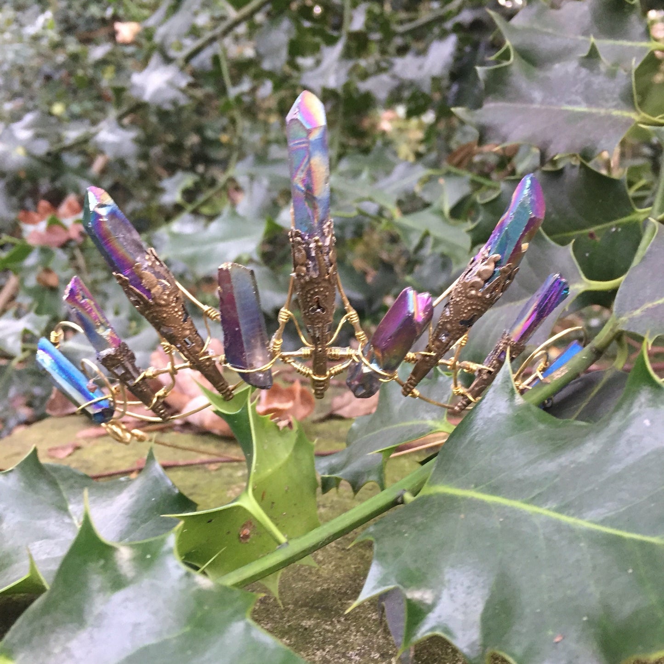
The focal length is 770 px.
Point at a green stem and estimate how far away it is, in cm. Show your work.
Pixel: (328, 531)
Endpoints: (227, 585), (432, 468)
Size in pixels = sqrt((432 - 227)**2 + (585 - 468)**2) = 236 px
Real size ~ 5.6 cm
Depth = focal length * real size / size in pixels = 770 * 5.6 / 236 = 18.3 cm
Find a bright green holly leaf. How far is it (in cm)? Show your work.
Pixel: (261, 496)
Endpoints: (216, 577), (294, 422)
Size in pixels = sqrt((294 - 216)**2 + (577 - 422)**2) = 174 px
Real size ~ 4.6 cm
Depth = focal length * real size / size in pixels = 770 * 4.6 / 174 = 20.4 cm
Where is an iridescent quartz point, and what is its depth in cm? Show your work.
Pixel: (313, 228)
Endpoints: (304, 90), (320, 395)
Size in pixels = sqrt((320 - 304)**2 + (395 - 90)**2) = 305 px
Real size ~ 7.0 cm
Depth = focal length * real size / size in pixels = 770 * 7.0 / 305 = 17.7 cm
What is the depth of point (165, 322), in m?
0.197
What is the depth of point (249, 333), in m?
0.200
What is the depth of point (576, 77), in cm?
25.5
